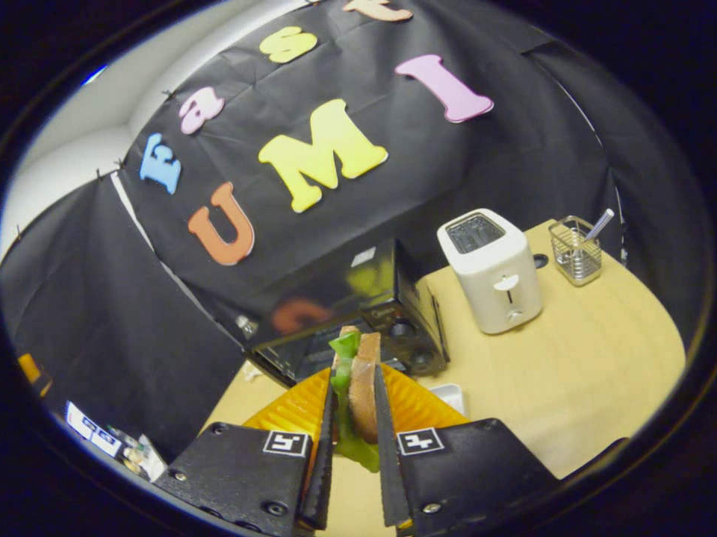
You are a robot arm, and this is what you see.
Q: Work out which of the spot at pixel column 506, row 353 and the spot at pixel column 444, row 151 is closer to the camera.
A: the spot at pixel column 506, row 353
B: the spot at pixel column 444, row 151
A: A: the spot at pixel column 506, row 353
Q: So how far is the spot at pixel column 506, row 353 from the spot at pixel column 444, row 151?
A: 92.8 cm
B: 56.6 cm
A: B: 56.6 cm
Q: Can you tell if the spot at pixel column 277, row 290 is more than 50 cm away from the camera?
A: Yes
B: No
A: A: Yes
